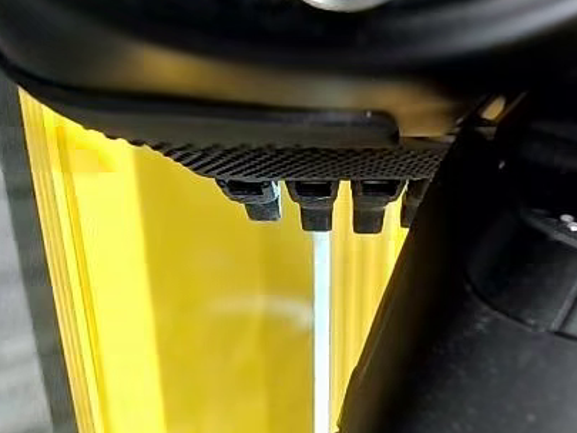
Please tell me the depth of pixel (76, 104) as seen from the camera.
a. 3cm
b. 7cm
b. 7cm
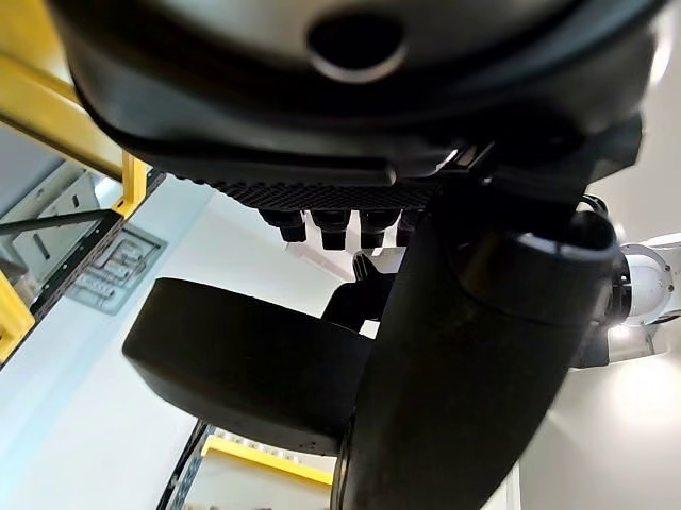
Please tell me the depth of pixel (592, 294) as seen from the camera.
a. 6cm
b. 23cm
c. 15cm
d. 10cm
a. 6cm
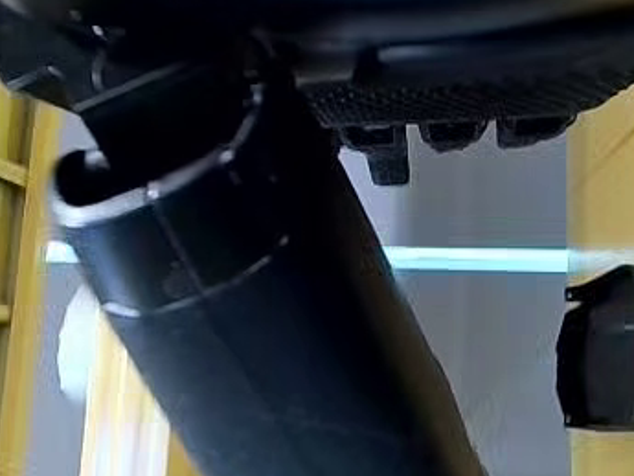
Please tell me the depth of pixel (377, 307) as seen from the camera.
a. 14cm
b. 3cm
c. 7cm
c. 7cm
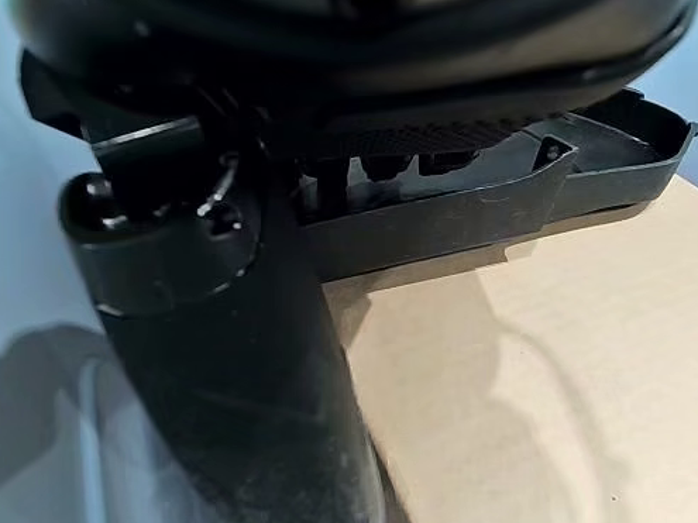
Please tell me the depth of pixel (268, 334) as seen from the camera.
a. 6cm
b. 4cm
a. 6cm
